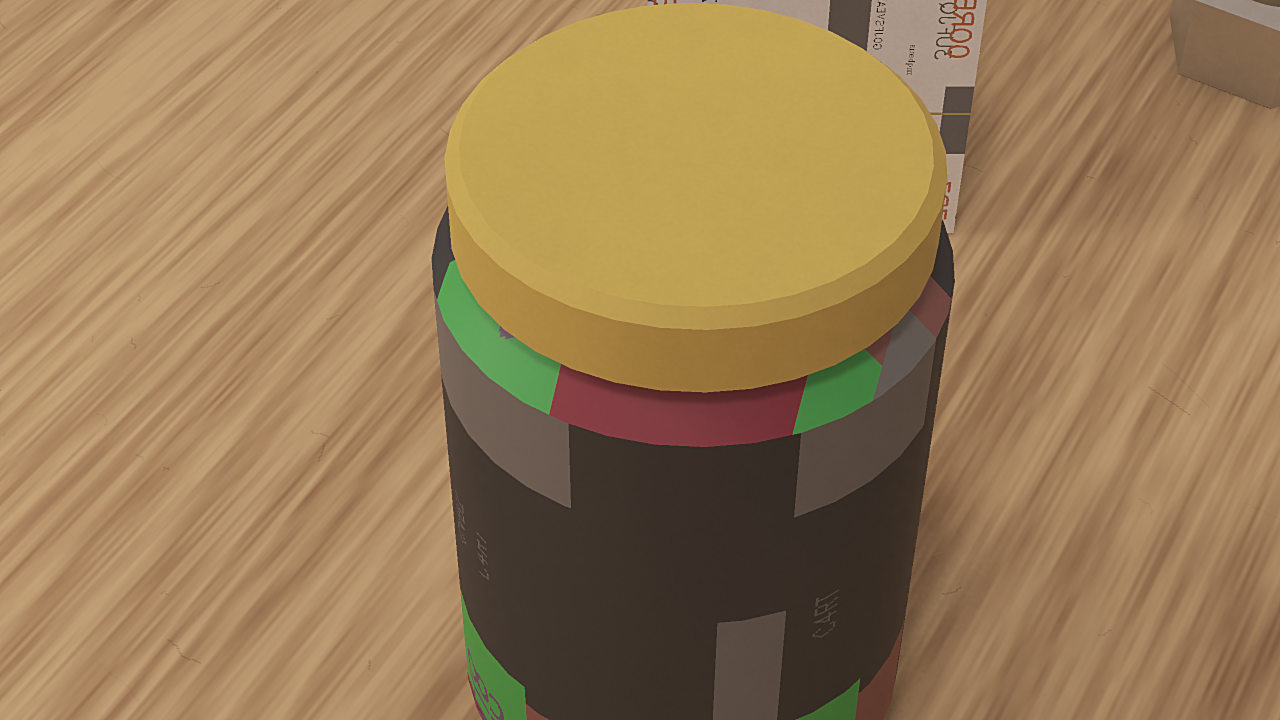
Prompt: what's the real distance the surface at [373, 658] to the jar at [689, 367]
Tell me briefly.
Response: Around 12.3 cm, point to point.

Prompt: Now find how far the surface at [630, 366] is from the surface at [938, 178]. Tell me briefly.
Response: Straight line: 4.9 cm.

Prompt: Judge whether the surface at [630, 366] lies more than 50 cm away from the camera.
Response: No.

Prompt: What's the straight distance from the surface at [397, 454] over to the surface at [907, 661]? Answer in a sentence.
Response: It's about 10.3 cm.

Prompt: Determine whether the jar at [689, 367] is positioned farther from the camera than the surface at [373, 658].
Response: No.

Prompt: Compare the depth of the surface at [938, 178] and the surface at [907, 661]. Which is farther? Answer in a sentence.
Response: The surface at [907, 661], it's more distant.

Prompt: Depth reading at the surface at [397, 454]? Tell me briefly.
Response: Approximately 39.9 cm.

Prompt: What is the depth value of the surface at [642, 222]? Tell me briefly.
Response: 27.2 cm.

